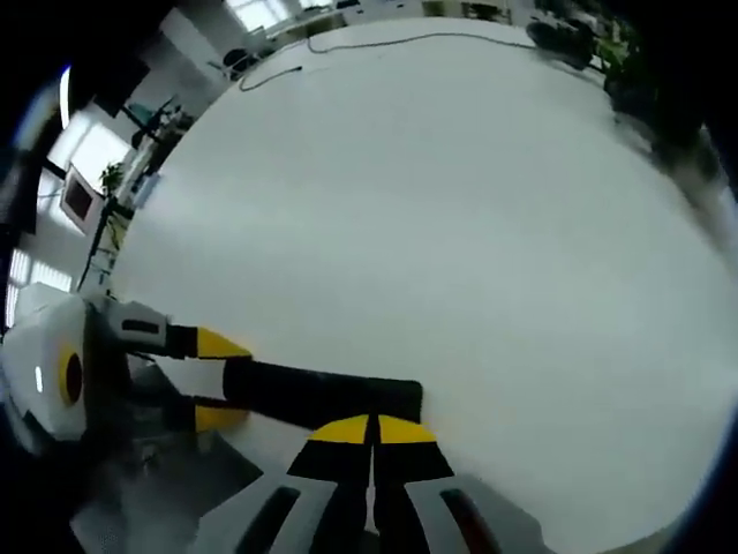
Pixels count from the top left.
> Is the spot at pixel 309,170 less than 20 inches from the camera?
Yes.
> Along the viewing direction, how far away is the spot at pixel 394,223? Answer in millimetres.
169 millimetres.
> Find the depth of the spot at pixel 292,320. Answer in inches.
6.8 inches.
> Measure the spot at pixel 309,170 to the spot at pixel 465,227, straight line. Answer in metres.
0.158 metres.
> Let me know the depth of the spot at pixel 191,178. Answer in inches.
12.5 inches.
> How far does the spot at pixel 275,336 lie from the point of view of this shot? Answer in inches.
6.8 inches.
